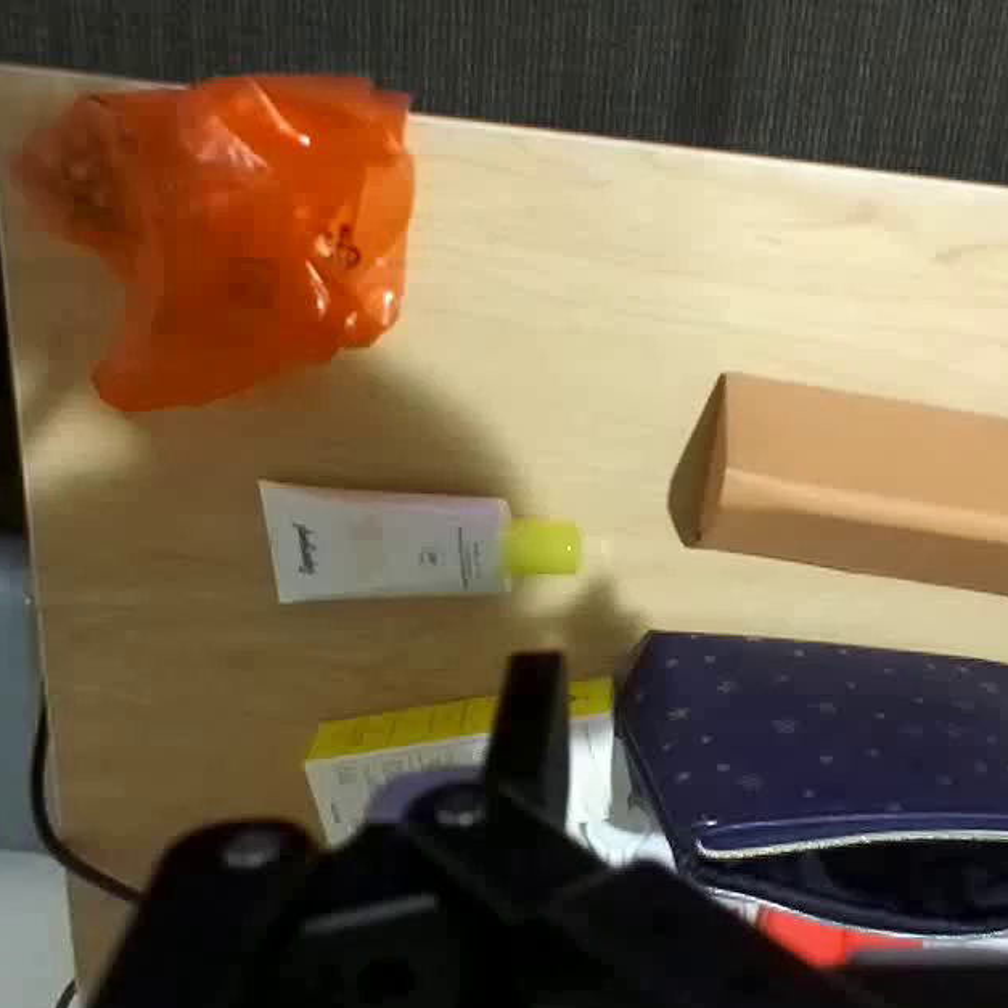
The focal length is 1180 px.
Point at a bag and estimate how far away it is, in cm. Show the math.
Pixel: (233, 182)
Endpoints: (205, 84), (242, 387)
Span in the image = √((242 - 205)² + (387 - 84)²) = 305 px
True span ≈ 10.3 cm
Distance = focal length · true span / span in the image = 1180 · 10.3 / 305 = 39.8 cm
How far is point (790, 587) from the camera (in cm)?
50.2
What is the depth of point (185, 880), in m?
0.103
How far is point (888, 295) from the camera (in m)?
0.454
